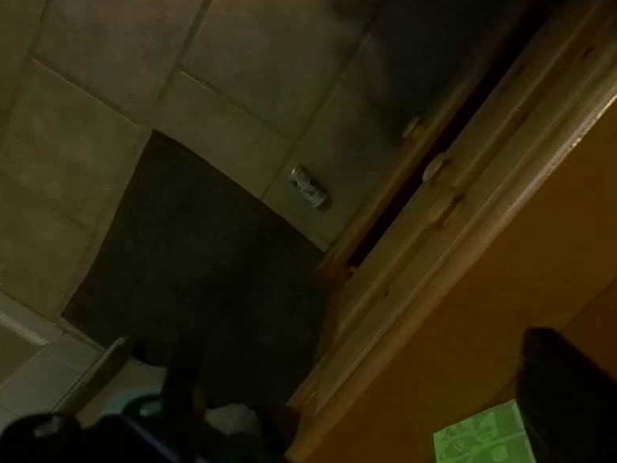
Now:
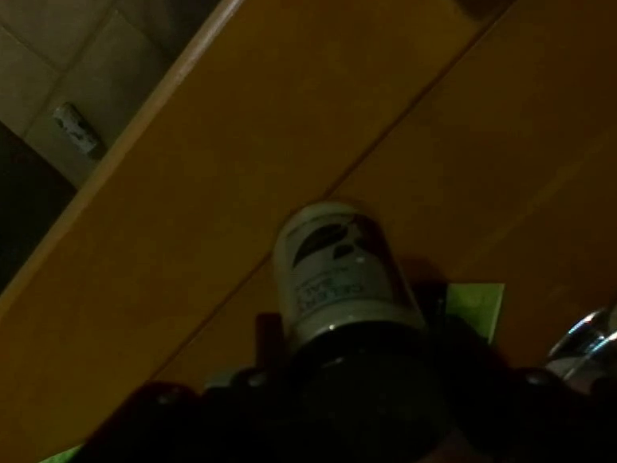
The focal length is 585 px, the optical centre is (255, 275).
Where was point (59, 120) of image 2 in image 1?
[294, 181]
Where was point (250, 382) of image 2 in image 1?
on the gripper
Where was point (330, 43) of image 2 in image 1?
out of view
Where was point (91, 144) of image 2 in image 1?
[321, 199]
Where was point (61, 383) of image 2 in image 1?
[458, 370]
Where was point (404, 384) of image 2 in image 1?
out of view
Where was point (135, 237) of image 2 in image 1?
[526, 257]
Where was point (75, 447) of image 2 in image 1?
[466, 418]
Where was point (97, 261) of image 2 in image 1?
[495, 277]
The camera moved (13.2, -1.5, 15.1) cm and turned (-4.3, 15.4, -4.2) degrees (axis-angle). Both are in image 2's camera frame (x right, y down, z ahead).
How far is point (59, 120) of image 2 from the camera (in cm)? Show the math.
In image 1: (294, 181)
Lens distortion: small
With the camera's turn undone = (294, 181) rotated by (4.3, -15.4, 4.2) degrees = (143, 130)
Parallax in x = 143 - 59 = 84 px
Pixels from centre = 143 - 255 = -112 px
Depth = (focal length * move right - pixels from centre * move ahead) / parallax = (585 * 13.2 - (-112) * 15.1) / 84 = (7722 - (-1691.2)) / 84 = 9413.2 / 84 = 112.1 cm
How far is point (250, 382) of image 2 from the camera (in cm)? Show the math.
In image 1: it moves with the camera, so can't triangulate
Depth by eye: about 12.3 cm
